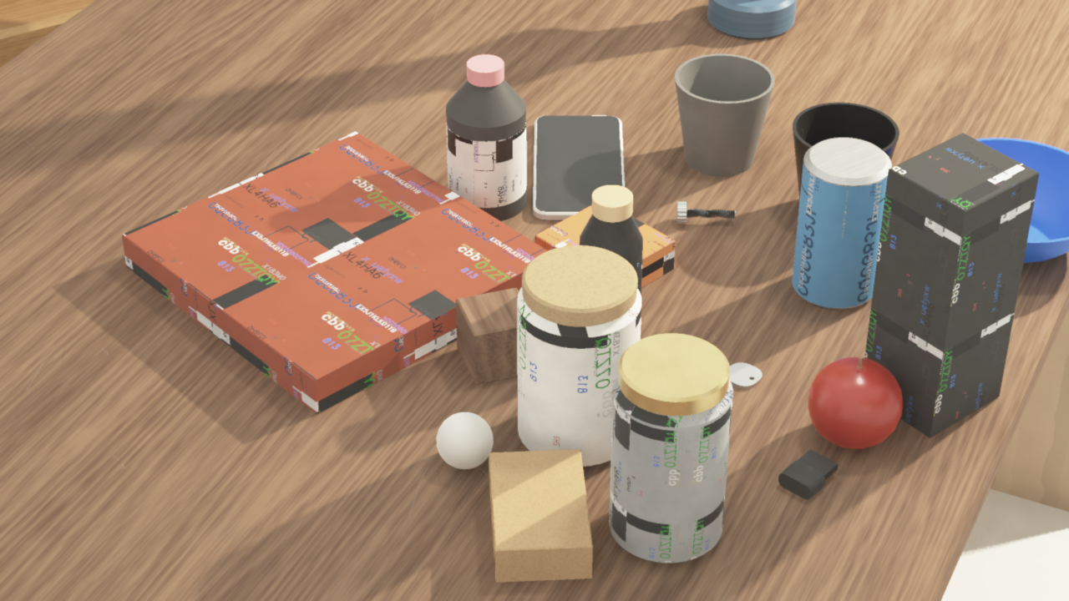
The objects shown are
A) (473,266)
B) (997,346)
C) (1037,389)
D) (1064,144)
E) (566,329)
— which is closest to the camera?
(566,329)

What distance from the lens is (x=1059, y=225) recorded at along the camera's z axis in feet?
5.311

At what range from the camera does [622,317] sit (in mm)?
1319

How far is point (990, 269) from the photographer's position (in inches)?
53.17

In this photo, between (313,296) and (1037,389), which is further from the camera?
(1037,389)

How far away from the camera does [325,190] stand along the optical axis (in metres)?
1.613

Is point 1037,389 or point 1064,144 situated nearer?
point 1064,144

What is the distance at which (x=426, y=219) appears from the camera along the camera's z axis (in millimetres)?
1579

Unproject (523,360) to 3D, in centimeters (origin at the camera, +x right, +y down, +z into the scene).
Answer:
(-0.8, 4.1, 135.0)

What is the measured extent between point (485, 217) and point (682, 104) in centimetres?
21.0

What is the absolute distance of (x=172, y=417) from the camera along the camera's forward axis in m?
1.426

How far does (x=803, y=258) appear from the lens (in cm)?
152.1

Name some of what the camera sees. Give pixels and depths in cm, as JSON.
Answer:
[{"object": "phone", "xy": [574, 162], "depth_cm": 169.5}, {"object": "key", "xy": [744, 376], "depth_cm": 146.2}]

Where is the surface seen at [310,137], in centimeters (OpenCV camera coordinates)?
(-19.9, -14.5, 174.4)

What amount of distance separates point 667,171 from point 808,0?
1.170 feet

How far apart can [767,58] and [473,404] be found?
58.4cm

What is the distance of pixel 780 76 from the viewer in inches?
72.17

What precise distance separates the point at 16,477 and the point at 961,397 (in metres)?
0.672
